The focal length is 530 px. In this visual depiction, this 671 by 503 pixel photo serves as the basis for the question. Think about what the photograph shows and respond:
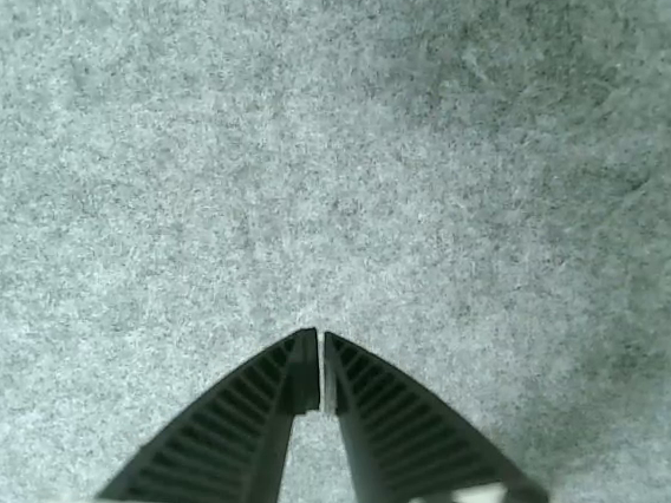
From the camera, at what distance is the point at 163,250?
0.226 m

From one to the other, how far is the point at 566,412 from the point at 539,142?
124mm

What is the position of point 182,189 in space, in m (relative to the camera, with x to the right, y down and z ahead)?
(-0.062, -0.025, 0.218)

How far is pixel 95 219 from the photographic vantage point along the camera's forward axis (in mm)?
224

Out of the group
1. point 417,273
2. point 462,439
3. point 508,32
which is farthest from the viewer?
point 417,273

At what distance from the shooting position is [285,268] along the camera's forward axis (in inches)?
8.92

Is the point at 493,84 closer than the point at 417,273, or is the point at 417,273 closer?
the point at 493,84

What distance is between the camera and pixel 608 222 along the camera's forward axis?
215 mm

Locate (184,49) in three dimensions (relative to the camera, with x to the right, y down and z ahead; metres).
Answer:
(-0.056, -0.076, 0.202)

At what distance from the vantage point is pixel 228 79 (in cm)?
20.5

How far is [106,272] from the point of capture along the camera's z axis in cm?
23.0

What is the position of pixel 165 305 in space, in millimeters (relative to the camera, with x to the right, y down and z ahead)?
(-73, 23, 233)

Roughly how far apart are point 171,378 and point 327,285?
0.084 meters

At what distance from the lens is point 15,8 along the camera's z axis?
20.1 cm

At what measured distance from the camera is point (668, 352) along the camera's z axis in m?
0.231

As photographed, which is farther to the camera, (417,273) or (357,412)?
(417,273)

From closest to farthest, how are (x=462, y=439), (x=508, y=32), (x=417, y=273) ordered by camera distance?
(x=462, y=439) → (x=508, y=32) → (x=417, y=273)

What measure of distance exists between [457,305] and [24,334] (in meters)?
0.191

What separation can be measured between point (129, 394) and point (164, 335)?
0.036 metres

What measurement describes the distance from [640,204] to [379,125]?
11.0 centimetres

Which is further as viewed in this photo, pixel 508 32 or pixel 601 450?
pixel 601 450

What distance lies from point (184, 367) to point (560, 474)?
18.3 centimetres

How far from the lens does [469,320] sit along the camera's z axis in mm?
230
